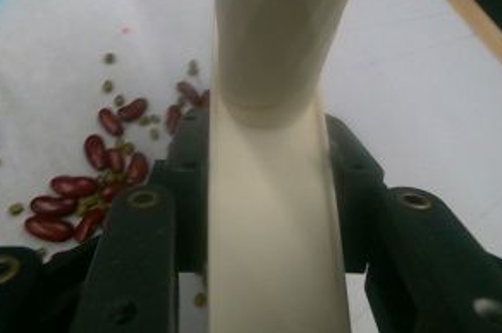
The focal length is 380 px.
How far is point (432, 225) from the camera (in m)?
0.064
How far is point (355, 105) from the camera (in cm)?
23.7
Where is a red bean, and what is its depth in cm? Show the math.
Position in the image: (52, 229)
Endpoints: (24, 223), (71, 234)
Apparent span = sqrt((71 - 24)**2 + (234 - 223)**2) = 48 px
Actual span ~ 1.8 cm
Distance = focal length * actual span / apparent span = 380 * 1.8 / 48 = 14.2 cm
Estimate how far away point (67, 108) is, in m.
0.169
